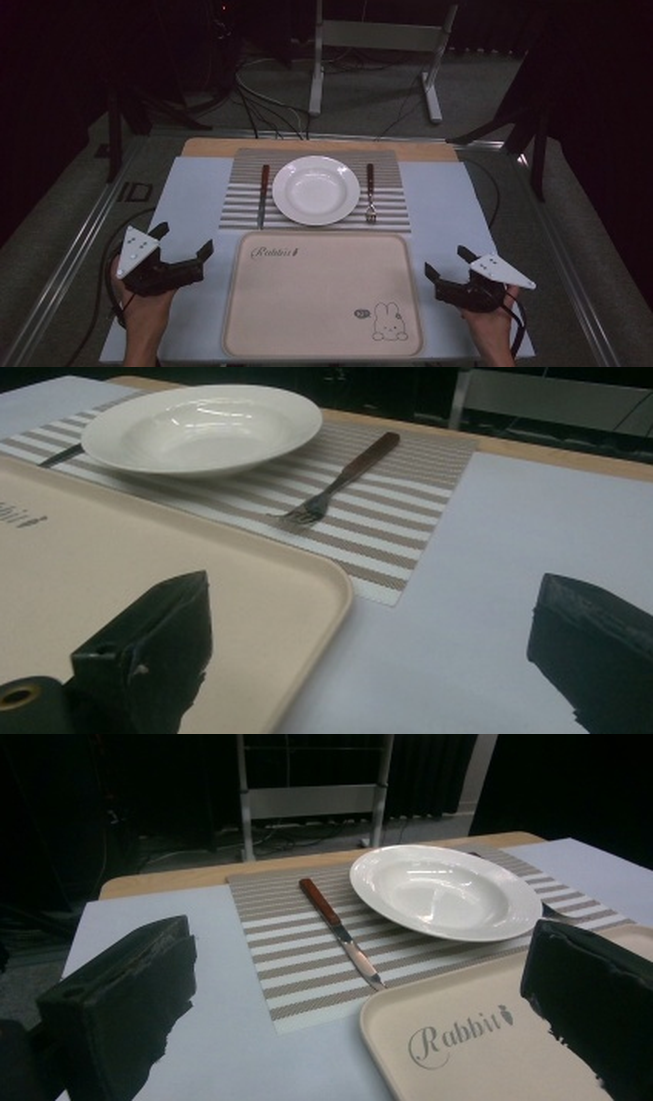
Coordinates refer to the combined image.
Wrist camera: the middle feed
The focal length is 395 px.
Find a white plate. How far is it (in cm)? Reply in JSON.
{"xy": [201, 427], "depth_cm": 41.4}
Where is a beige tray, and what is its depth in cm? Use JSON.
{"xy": [47, 581], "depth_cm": 24.3}
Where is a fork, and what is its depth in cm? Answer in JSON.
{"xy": [339, 482], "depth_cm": 33.6}
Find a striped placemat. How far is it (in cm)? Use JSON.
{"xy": [400, 519], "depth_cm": 30.0}
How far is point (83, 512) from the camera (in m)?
0.302
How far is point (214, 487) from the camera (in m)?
0.337
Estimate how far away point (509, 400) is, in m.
1.504
